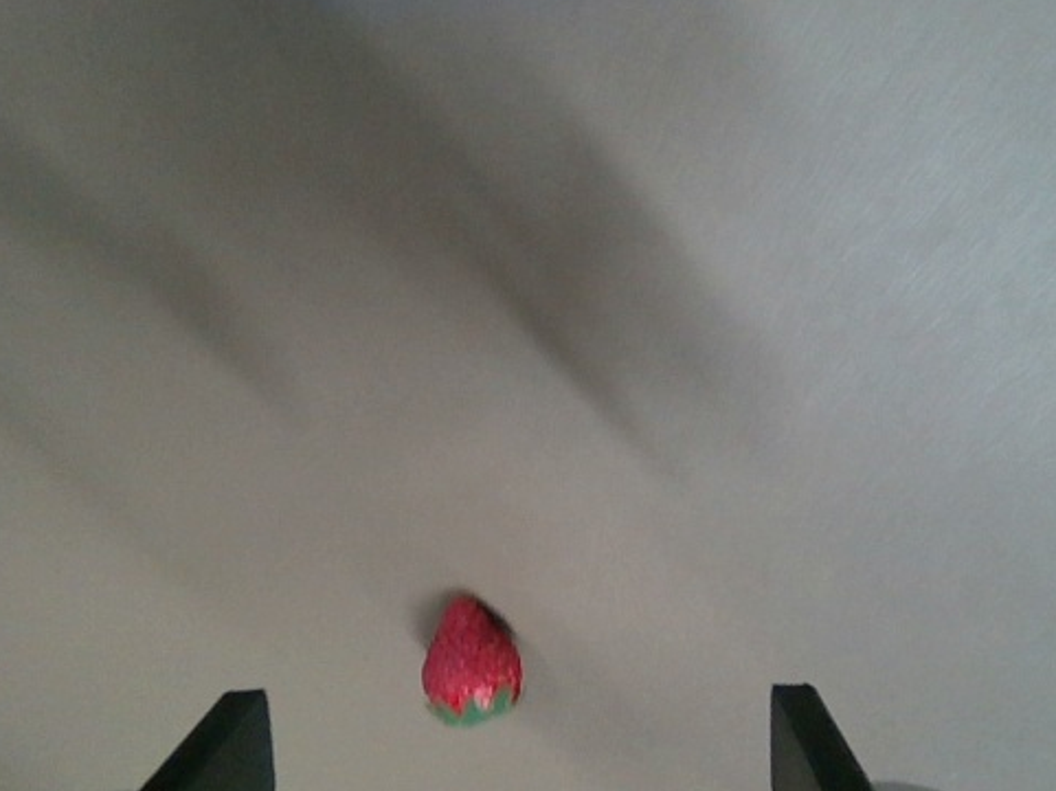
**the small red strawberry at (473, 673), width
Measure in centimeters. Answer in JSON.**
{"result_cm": 2.9}

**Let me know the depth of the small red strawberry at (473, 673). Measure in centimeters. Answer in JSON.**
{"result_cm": 24.9}

